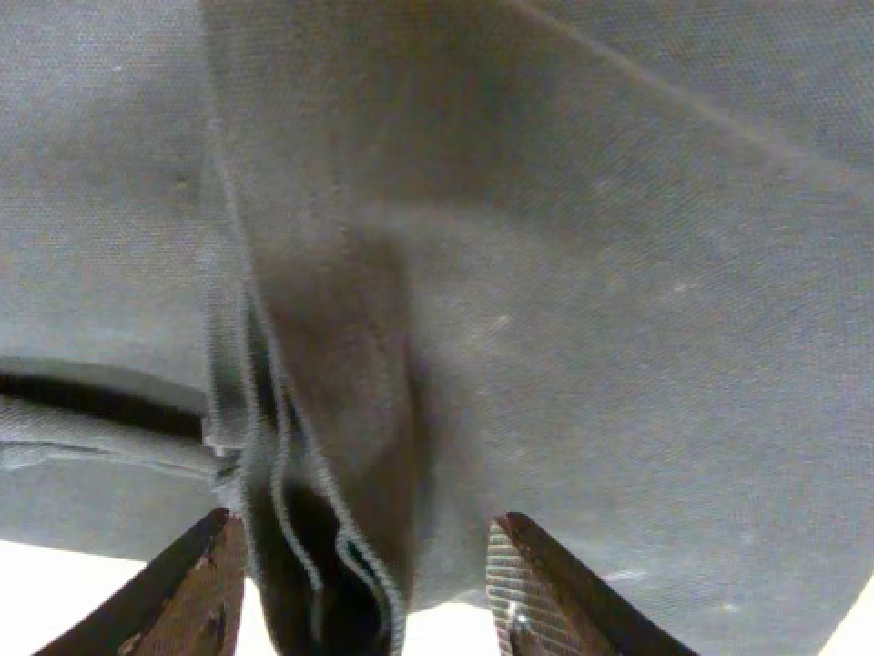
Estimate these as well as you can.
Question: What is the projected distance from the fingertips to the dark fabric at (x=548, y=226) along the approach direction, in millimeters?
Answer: The approach depth from the fingertips to the dark fabric at (x=548, y=226) is about 50 millimeters.

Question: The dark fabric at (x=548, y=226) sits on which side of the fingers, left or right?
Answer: With the gripper as reference, the dark fabric at (x=548, y=226) sits to the right.

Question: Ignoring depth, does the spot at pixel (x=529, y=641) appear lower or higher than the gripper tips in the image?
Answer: The spot at pixel (x=529, y=641) is lower in the image.

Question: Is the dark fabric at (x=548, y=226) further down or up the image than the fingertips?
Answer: In the image, the dark fabric at (x=548, y=226) appears further up.

